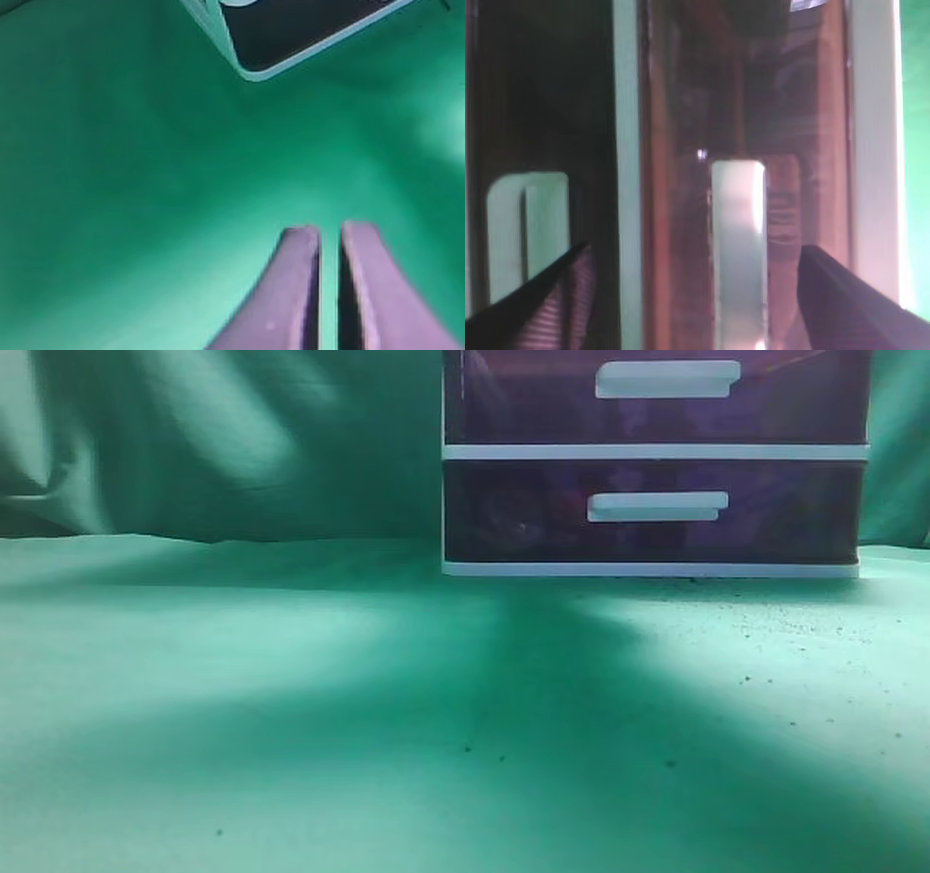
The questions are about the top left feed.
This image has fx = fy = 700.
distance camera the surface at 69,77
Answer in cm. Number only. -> 65.5
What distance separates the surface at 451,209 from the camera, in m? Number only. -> 0.516
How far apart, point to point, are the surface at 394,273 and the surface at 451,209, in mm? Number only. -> 440
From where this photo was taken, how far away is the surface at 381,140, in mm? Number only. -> 560
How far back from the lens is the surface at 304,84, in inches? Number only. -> 23.8
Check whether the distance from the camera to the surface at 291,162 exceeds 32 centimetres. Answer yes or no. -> yes
